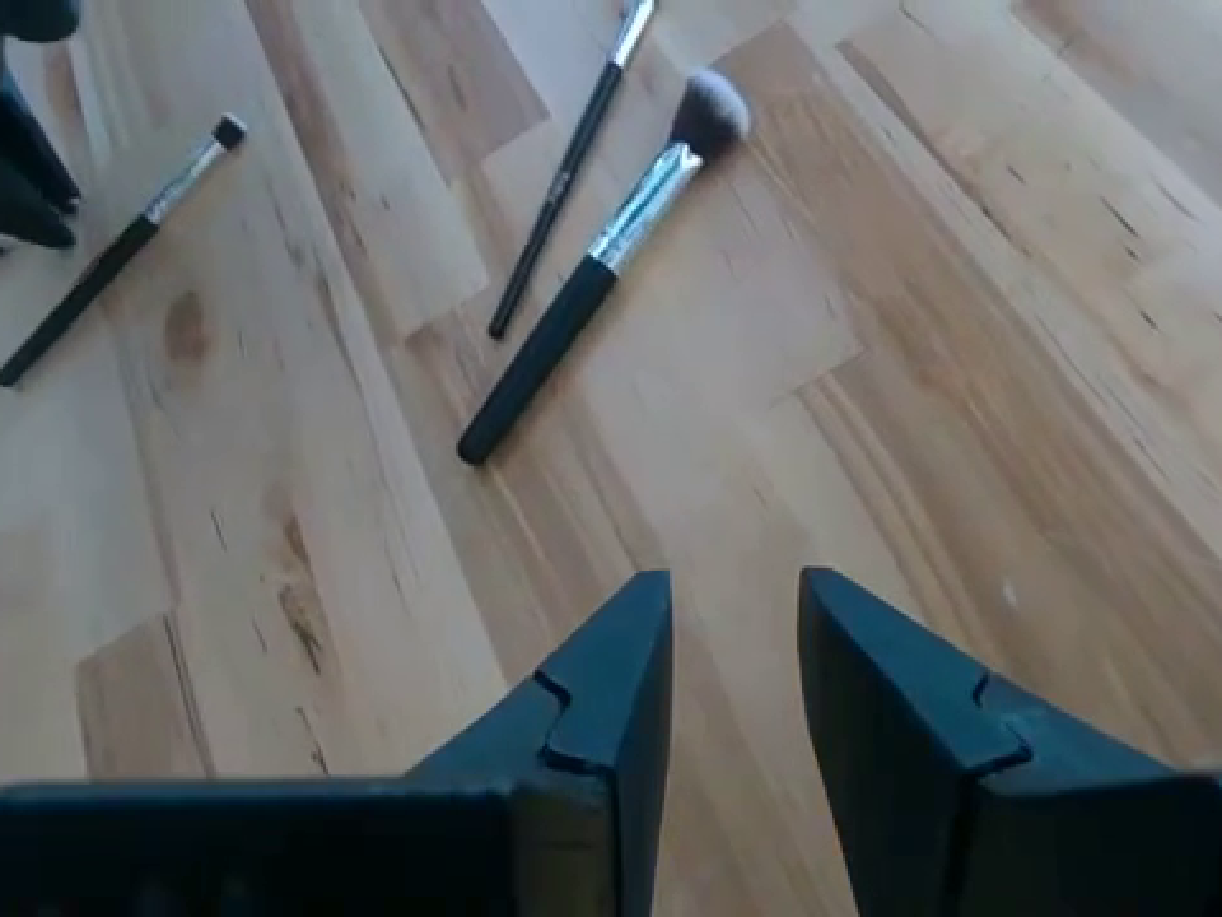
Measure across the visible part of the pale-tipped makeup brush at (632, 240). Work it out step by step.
Actual size ≈ 12.7 cm
Edges: (509, 434), (732, 85)
Size in the image = sqrt((732 - 509)^2 + (434 - 85)^2) = 414 px
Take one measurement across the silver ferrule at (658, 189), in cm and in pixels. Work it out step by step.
Actual size ≈ 4.4 cm
Edges: (604, 263), (688, 150)
Size in the image = sqrt((688 - 604)^2 + (263 - 150)^2) = 141 px
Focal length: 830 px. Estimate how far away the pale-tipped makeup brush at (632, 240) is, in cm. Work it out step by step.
Depth = focal length * actual size / size in the image = 830 * 12.7 / 414 = 25.5 cm
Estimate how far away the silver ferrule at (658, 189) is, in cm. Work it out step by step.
Depth = focal length * actual size / size in the image = 830 * 4.4 / 141 = 25.9 cm
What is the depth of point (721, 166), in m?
0.254
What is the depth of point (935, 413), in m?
0.210
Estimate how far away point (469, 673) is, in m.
0.220
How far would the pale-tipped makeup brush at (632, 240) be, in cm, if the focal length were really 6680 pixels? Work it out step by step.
Depth = focal length * actual size / size in the image = 6680 * 12.7 / 414 = 204.9 cm
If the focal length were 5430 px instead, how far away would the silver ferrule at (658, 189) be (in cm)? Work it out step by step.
Depth = focal length * actual size / size in the image = 5430 * 4.4 / 141 = 169.4 cm
